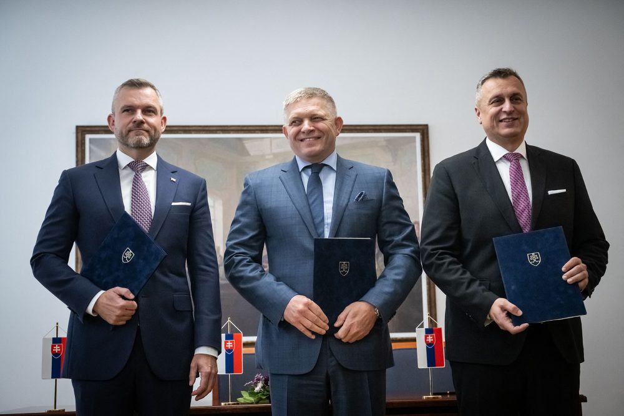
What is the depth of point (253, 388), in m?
3.152
